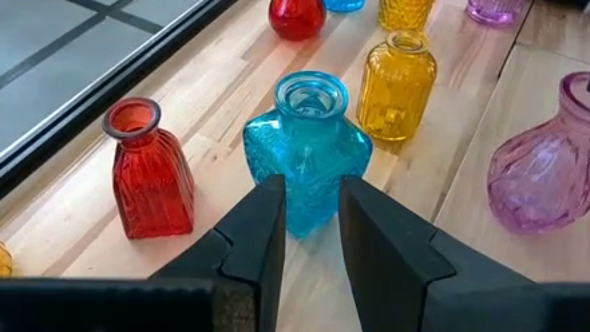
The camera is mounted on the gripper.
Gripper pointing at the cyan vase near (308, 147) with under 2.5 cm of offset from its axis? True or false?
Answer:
False
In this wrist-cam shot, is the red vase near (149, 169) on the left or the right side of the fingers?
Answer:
Left
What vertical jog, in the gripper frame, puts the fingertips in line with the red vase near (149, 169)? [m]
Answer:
Down: 0.077 m
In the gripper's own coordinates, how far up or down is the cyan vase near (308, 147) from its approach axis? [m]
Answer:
Down: 0.054 m
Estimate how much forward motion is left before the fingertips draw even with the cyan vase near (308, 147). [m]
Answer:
Roughly 0.152 m
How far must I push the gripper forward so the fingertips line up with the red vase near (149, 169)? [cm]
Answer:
Roughly 16.8 cm
